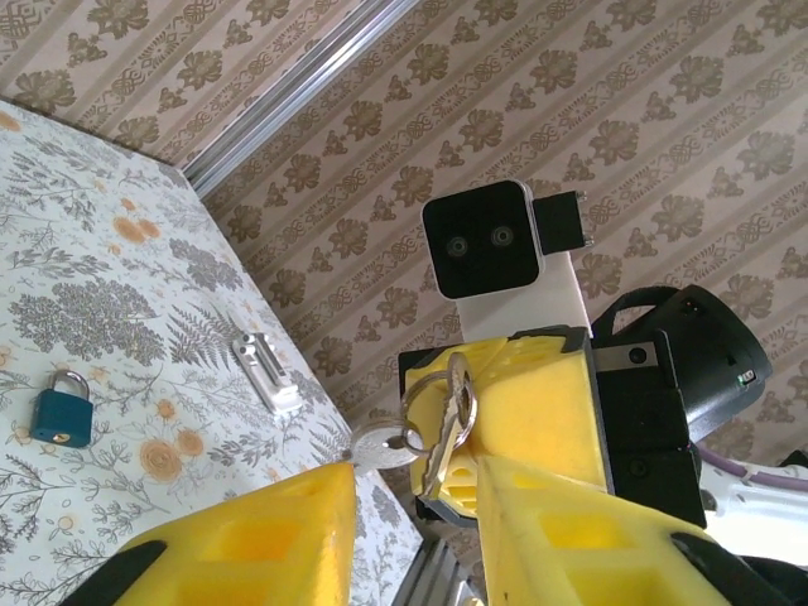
* **the small teal padlock lateral side relative to the gripper:** Left
* **the small teal padlock forward separation from the fingertips along the gripper's pointing direction:** 21 centimeters
* **the silver key from gripper fingertips:** 2 centimeters
